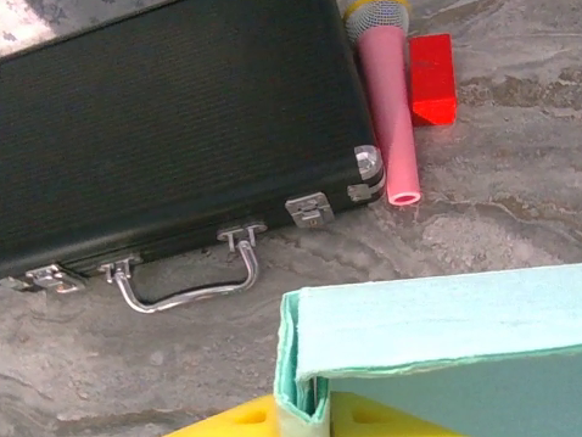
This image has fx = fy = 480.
Listing the pink microphone and the handle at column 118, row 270 by position from left to right, someone accidentally reversed the order. Which ended up last, the handle or the pink microphone? -> the handle
To drag the handle away from the pink microphone, should I pull it leftward in the picture? -> yes
